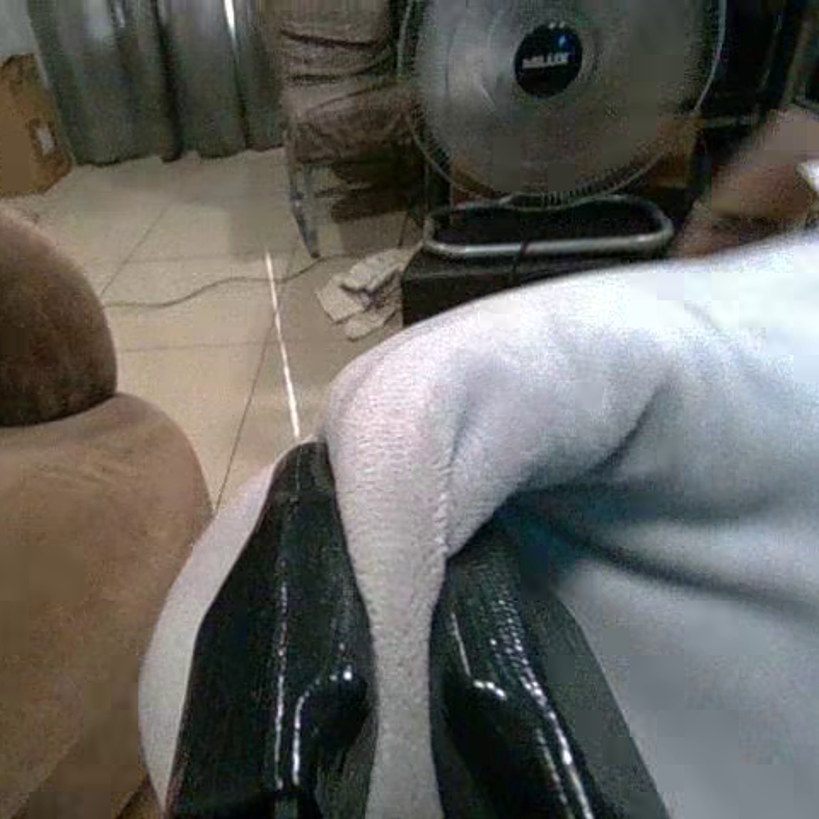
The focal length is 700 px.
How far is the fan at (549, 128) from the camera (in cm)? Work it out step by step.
Actual span ≈ 39.6 cm
Endpoints: (412, 128), (681, 128)
Apparent span = 681 − 412 = 269 px
Depth = focal length × actual span / apparent span = 700 × 39.6 / 269 = 103.0 cm
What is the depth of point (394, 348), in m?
0.08
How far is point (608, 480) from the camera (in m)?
0.09
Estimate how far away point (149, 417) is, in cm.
85.4
